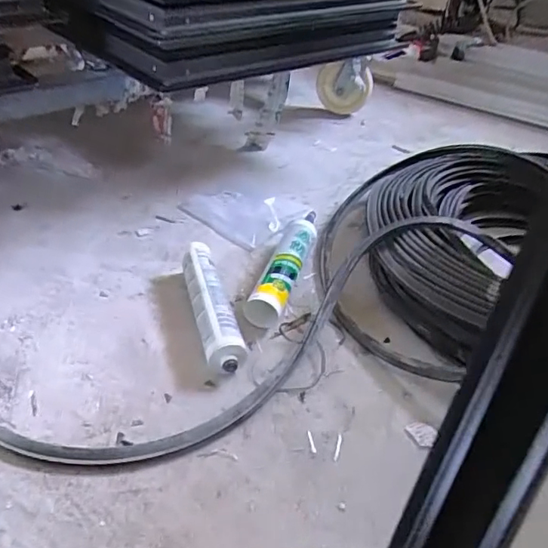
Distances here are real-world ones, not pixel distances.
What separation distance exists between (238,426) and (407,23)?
1816 millimetres

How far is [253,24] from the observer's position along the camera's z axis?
2.710 feet

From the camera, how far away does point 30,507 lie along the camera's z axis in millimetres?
521

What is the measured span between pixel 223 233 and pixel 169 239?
0.299 feet

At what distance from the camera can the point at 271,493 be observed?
1.777 feet

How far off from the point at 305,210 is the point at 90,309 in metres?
0.403

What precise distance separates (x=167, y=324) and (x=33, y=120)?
0.759m

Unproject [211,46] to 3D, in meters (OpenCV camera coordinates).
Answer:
(-0.094, -0.342, 0.809)

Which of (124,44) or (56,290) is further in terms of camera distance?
(124,44)

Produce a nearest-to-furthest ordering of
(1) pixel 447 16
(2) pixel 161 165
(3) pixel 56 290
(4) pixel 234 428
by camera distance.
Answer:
(4) pixel 234 428 → (3) pixel 56 290 → (2) pixel 161 165 → (1) pixel 447 16

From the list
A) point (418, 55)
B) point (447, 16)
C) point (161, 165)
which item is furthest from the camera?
point (447, 16)

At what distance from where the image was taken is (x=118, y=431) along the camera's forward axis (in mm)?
589

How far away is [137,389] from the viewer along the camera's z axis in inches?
24.86

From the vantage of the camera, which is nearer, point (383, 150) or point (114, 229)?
point (114, 229)

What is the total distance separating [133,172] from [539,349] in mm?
1051

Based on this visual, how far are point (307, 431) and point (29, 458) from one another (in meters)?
0.291

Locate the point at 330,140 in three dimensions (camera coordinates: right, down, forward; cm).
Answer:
(13.1, -31.3, 125.4)

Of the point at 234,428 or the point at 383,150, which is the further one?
the point at 383,150

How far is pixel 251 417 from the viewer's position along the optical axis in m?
0.603

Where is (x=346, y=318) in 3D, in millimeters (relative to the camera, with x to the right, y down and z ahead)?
(101, 62, 752)

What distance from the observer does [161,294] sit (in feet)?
2.536

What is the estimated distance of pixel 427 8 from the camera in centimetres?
195.2

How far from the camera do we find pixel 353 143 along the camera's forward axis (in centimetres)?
125.9
